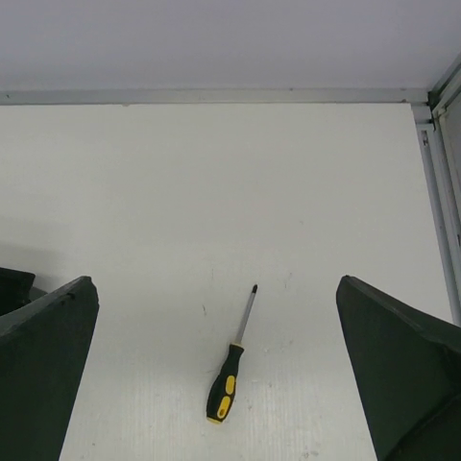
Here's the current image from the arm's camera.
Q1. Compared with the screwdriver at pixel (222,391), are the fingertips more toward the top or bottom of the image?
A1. top

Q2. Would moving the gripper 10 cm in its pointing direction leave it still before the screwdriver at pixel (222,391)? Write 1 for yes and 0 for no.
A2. 0

